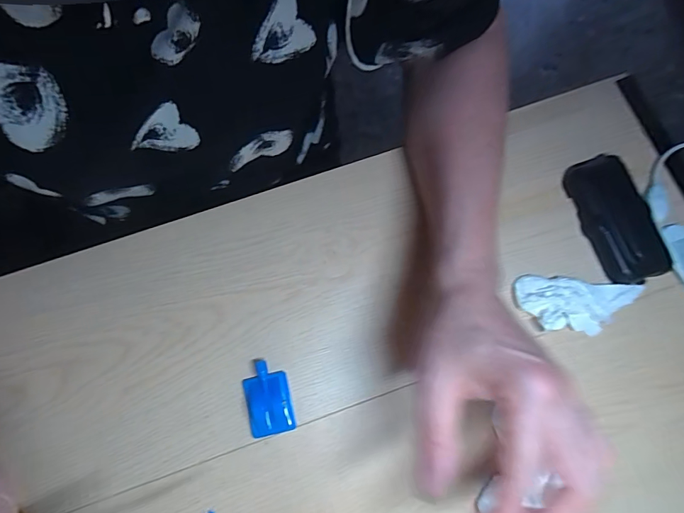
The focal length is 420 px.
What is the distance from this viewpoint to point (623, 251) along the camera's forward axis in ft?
1.139

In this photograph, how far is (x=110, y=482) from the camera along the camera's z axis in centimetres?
30.5

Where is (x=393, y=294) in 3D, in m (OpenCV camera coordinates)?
(0.042, 0.032, 0.350)

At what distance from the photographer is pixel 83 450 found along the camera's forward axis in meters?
0.309

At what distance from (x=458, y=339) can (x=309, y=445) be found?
0.158 metres

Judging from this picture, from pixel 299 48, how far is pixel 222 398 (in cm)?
26.1

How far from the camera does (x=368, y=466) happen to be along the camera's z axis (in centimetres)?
32.1

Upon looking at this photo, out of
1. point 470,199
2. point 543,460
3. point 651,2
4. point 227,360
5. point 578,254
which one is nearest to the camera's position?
point 543,460

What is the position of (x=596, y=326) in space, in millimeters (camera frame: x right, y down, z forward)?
(205, 56, 347)

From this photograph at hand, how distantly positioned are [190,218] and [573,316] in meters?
0.328

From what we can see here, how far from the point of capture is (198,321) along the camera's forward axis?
34.1cm

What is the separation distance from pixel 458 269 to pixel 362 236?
0.353 ft

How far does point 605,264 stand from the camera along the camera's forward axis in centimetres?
35.9

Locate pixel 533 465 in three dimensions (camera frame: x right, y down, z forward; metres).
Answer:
(0.099, 0.109, 0.222)

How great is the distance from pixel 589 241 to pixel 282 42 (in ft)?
0.975

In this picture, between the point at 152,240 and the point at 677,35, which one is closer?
the point at 152,240

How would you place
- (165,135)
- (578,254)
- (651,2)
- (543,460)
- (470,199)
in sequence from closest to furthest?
(543,460), (165,135), (470,199), (578,254), (651,2)

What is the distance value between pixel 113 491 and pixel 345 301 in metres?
0.225

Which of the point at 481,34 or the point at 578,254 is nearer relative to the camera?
the point at 481,34

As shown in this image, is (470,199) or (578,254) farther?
(578,254)

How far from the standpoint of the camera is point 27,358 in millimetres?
323

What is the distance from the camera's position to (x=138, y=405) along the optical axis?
0.324m

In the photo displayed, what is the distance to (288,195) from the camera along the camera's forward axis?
36.3 cm
